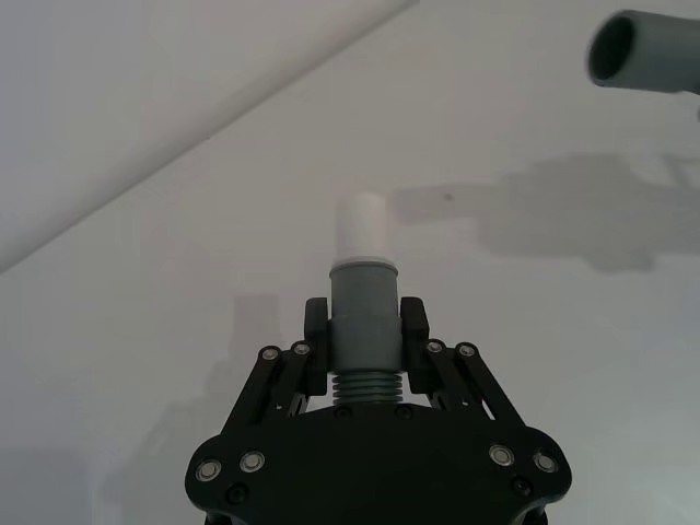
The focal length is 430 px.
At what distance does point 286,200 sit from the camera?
289mm

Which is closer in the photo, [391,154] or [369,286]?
[369,286]

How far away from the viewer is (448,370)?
142mm

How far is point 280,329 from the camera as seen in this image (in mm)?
245

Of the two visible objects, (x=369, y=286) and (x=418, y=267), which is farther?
(x=418, y=267)

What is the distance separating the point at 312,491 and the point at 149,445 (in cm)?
16.3

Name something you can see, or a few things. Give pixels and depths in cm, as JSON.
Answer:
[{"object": "white spigot", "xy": [361, 226], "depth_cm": 16.3}]

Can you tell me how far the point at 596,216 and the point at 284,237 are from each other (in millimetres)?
208

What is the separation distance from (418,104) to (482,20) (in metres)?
0.146

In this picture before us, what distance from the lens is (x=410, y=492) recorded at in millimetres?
91

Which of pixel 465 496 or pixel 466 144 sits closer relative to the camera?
pixel 465 496

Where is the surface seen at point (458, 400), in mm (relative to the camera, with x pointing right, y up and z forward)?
(33, -41, 130)

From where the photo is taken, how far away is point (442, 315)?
24.1 cm

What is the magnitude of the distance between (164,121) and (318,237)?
0.163 metres

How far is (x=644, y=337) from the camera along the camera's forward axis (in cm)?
24.3

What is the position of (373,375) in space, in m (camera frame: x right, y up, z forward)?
(0.008, -0.039, 0.149)

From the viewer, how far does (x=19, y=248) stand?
0.303m

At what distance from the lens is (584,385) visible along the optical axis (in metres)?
0.226
